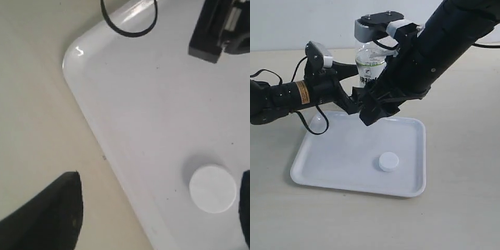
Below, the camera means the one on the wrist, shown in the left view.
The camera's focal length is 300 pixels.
<question>What side-to-side motion aligns the claw with the white tray at x=148, y=97 in centimeters? A rough figure will do.</question>
<answer>Left by 1 centimeter.</answer>
<question>How much lateral travel brings the tool tip in line with the white bottle cap at x=213, y=188 in centimeters? A rough figure will do.</question>
<answer>Right by 5 centimeters.</answer>
<question>How far to go forward till I'm level with the white bottle cap at x=213, y=188 in centimeters? A rough figure will do.</question>
<answer>13 centimeters.</answer>
<question>How far forward until the jaws are level with the white tray at x=148, y=97 in centimeters? A rough figure will do.</question>
<answer>19 centimeters.</answer>
